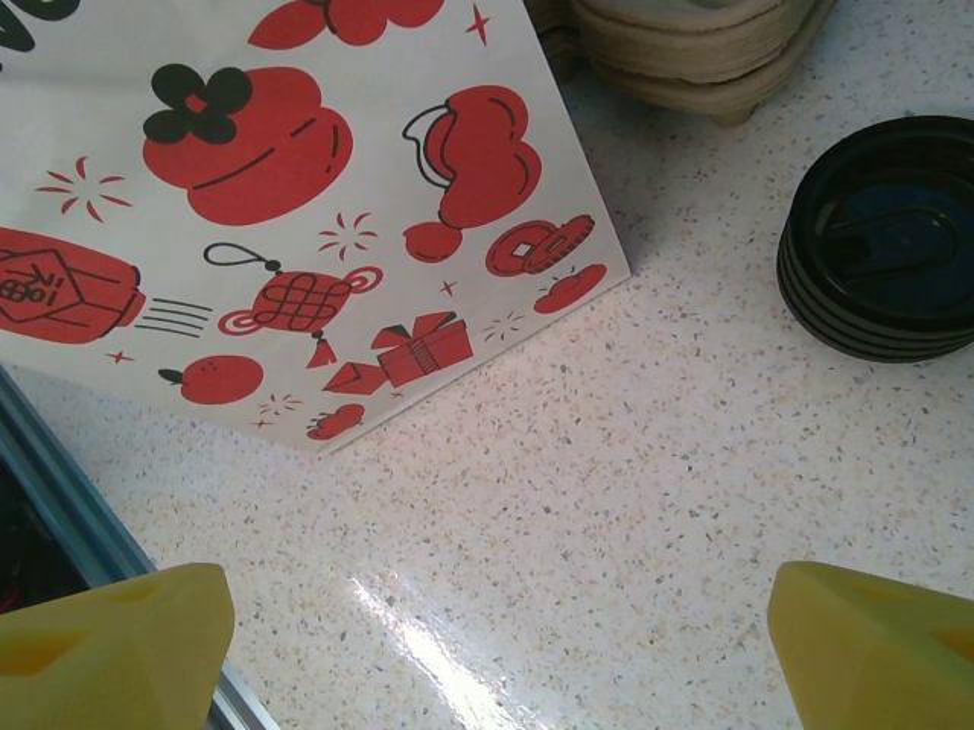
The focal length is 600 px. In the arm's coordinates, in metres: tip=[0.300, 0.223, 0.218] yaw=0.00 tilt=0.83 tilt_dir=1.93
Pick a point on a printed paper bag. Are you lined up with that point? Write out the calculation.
Printed paper bag: pixel (285, 213)
Going straight down, the gripper lands at: (657, 569)
Offset right in the image: about -0.090 m
Offset up in the image: about 0.114 m
Image right, in the arm's axes = (cos(yaw), sin(yaw)) = (cos(0.00), sin(0.00)) = (1.000, 0.000)
Image up, in the arm's axes = (-sin(yaw), cos(yaw)) = (0.000, 1.000)
Move = offset right * image right + offset up * image up = -0.090 * (1.000, 0.000) + 0.114 * (0.000, 1.000) = (-0.090, 0.114) m
Goal = tip + move = (0.300, 0.223) + (-0.090, 0.114) = (0.210, 0.337) m
Length of the move = sqrt((-0.090)^2 + 0.114^2) = 0.145 m
Lined up (within 0.02 m)? 0.145 >= 0.02, so no
